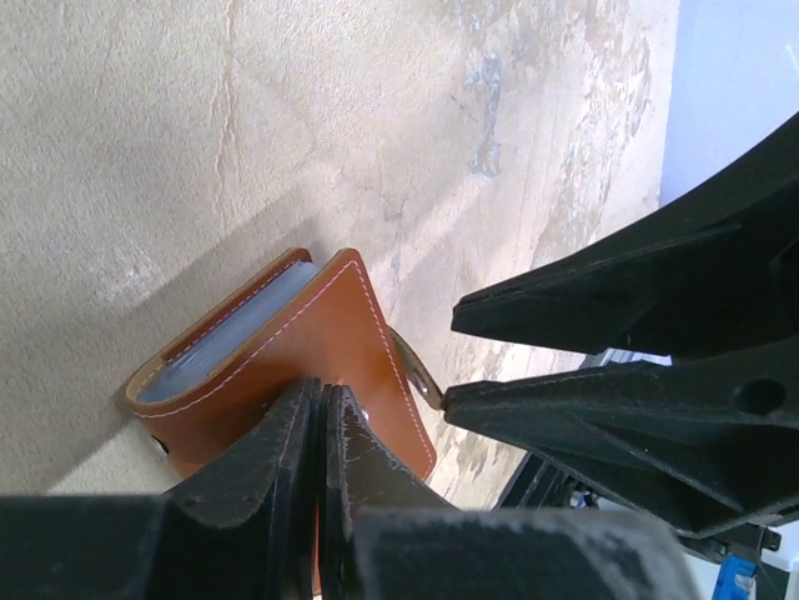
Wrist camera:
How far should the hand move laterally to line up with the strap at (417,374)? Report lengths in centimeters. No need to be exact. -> Around 3 cm to the right.
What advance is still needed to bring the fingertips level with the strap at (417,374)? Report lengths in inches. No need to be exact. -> 1 in ahead.
